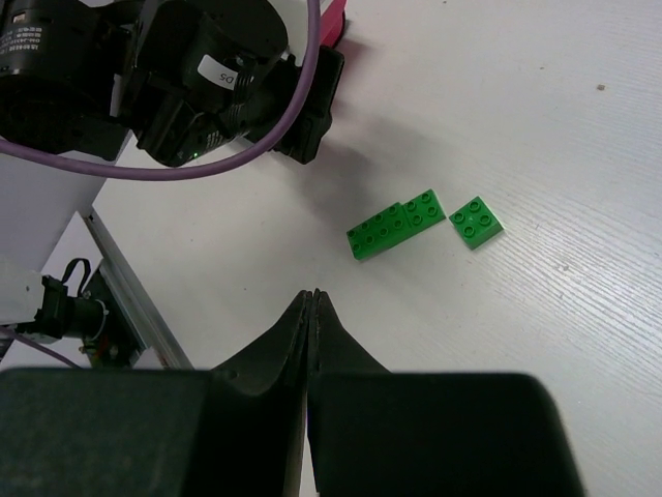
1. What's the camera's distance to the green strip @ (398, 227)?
38.3 centimeters from the camera.
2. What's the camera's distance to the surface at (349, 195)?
45.5 centimeters from the camera.
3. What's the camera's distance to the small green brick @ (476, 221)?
34.7 centimeters from the camera.
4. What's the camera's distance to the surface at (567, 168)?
33.5 centimeters from the camera.
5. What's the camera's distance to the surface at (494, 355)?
32.8 centimeters from the camera.
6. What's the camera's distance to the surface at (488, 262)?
35.1 centimeters from the camera.
